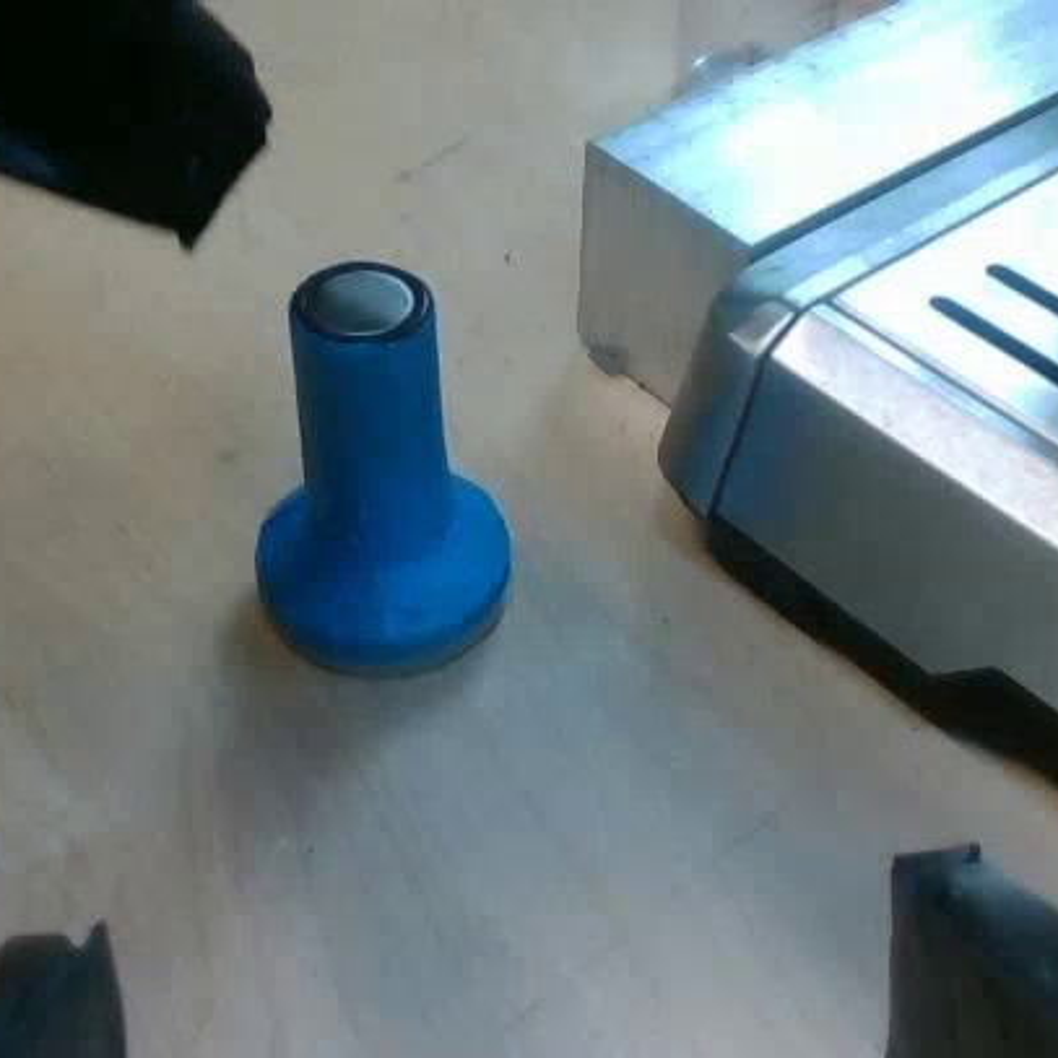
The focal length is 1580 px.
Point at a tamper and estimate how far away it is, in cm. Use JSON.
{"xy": [380, 482], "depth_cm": 28.5}
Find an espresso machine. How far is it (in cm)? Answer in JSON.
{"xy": [1035, 391], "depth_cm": 27.2}
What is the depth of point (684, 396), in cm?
31.0
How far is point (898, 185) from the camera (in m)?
0.33
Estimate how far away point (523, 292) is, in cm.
39.1
